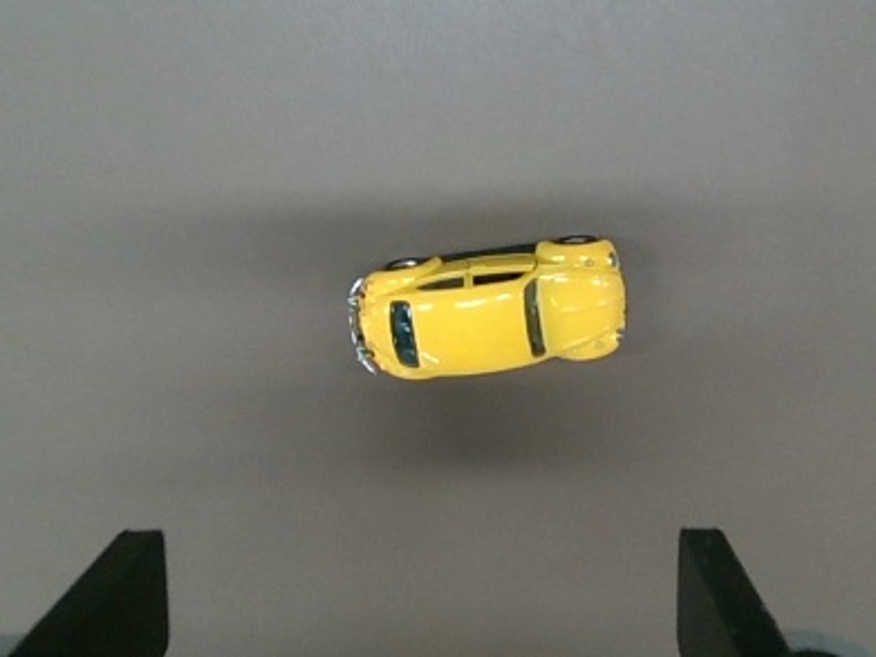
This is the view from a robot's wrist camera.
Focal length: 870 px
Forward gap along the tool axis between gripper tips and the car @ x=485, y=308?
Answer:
163 mm
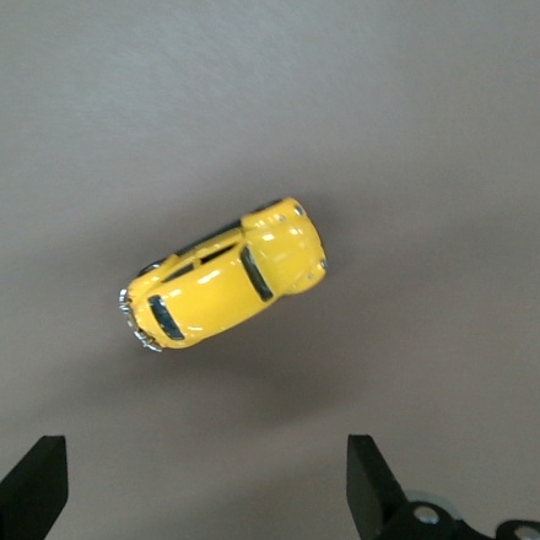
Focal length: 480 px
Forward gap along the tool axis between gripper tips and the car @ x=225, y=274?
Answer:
70 mm
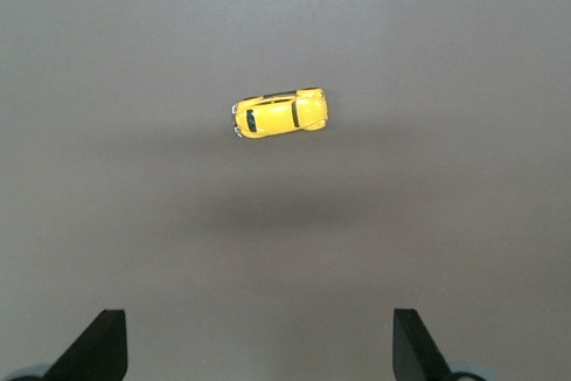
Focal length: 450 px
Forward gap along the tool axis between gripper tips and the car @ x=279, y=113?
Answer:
346 mm
